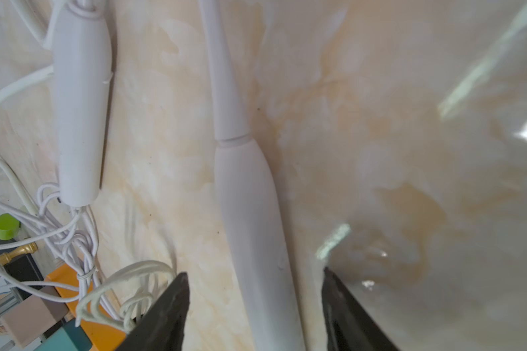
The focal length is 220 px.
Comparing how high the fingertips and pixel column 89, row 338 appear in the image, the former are higher.
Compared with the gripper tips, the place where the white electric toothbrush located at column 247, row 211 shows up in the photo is higher.
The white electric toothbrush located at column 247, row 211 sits 3.4 centimeters from the gripper's fingertips.
